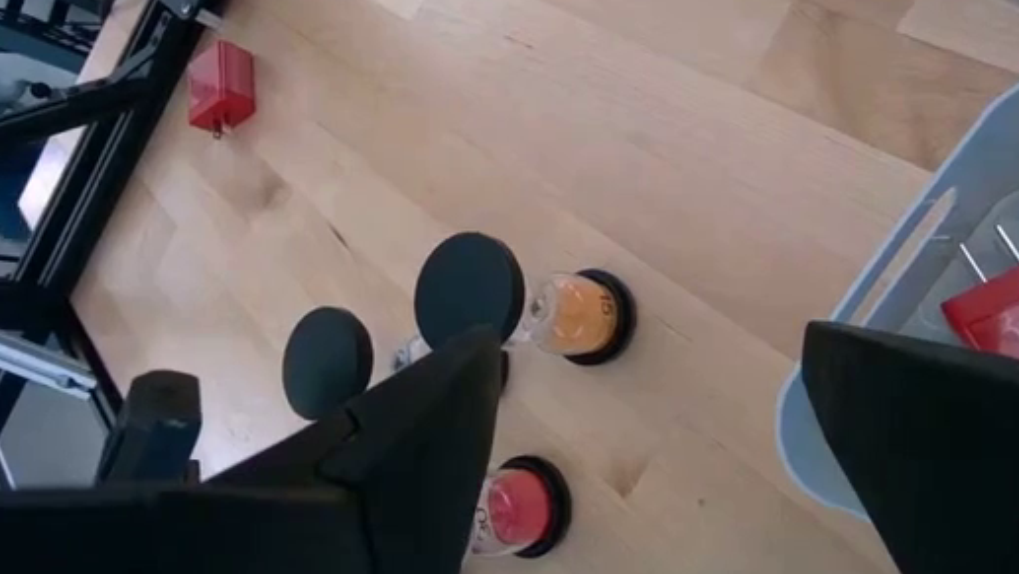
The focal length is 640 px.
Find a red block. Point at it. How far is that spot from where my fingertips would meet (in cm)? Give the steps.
Where the fingertips would meet: pixel (663, 354), depth ≈ 10.9 cm
Red block: pixel (219, 70), depth ≈ 48.4 cm
Ahead = object depth − fingertip depth = 48.4 − 10.9 = 37.5 cm
Right of the fingertips ≈ -30.2 cm
Down from the fingertips ≈ -15.2 cm
Total distance = √(ahead² + right² + down²) = √(37.5² + (-30.2)² + (-15.2)²) = 50.5 cm
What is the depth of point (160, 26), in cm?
54.9
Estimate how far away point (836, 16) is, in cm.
28.2
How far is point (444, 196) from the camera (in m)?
0.378
